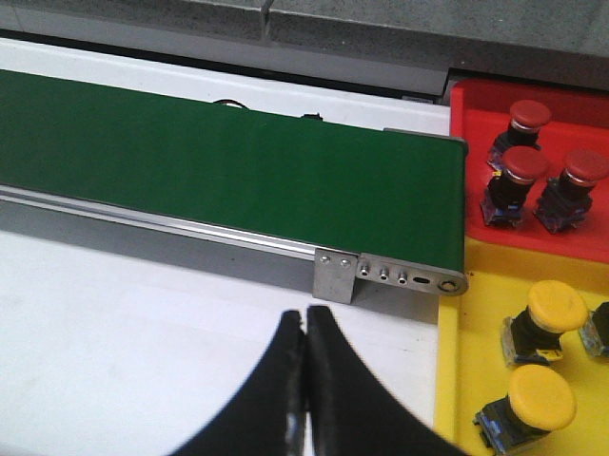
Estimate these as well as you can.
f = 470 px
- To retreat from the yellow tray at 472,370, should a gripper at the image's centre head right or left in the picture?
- left
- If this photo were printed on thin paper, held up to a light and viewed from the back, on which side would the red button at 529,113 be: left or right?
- left
